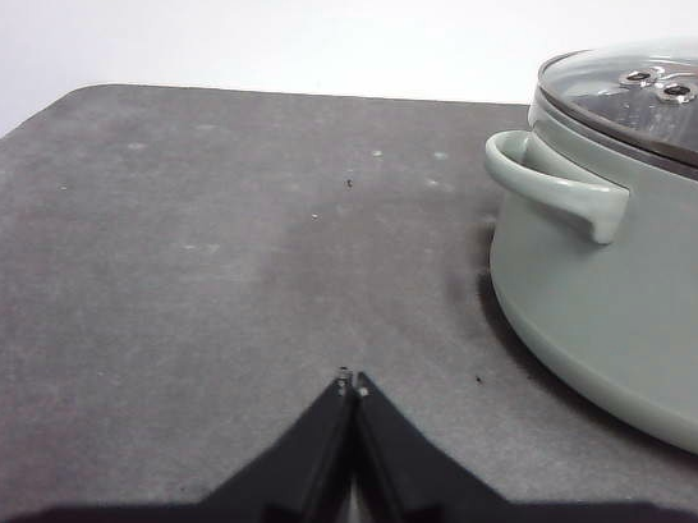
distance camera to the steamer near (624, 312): 24.3 cm.
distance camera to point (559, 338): 27.6 cm.
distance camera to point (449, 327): 34.7 cm.
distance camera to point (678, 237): 21.9 cm.
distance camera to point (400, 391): 29.9 cm.
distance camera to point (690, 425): 24.1 cm.
